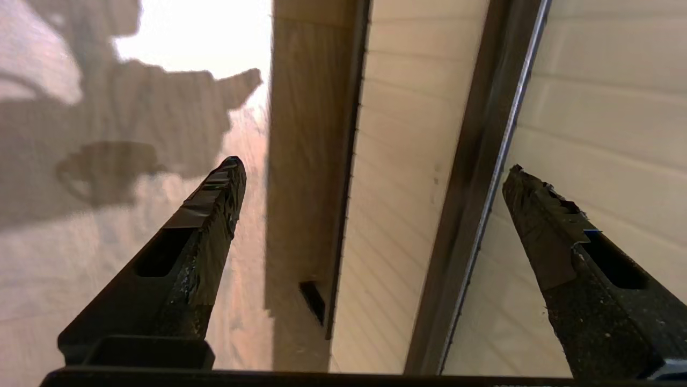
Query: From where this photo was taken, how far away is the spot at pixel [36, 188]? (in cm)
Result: I'd estimate 31.4 cm.
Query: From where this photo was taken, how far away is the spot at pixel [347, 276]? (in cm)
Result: I'd estimate 33.7 cm.
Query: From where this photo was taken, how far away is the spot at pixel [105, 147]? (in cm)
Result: I'd estimate 32.5 cm.
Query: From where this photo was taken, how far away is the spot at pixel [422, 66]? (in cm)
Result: I'd estimate 20.9 cm.
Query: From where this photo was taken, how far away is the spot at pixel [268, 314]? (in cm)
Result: I'd estimate 48.5 cm.
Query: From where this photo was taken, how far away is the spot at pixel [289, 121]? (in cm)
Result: I'd estimate 39.2 cm.
